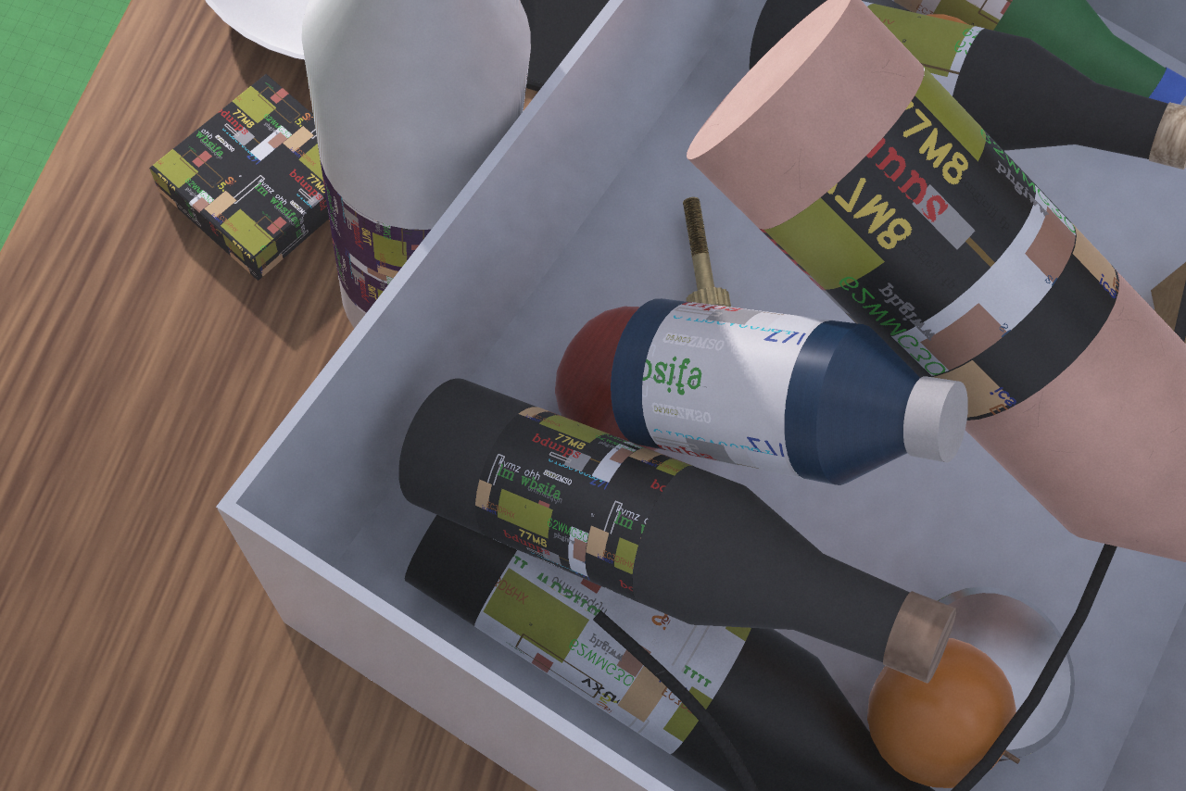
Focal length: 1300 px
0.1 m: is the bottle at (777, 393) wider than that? No.
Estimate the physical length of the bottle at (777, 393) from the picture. 0.137 m.
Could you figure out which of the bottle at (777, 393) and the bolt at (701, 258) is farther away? The bolt.
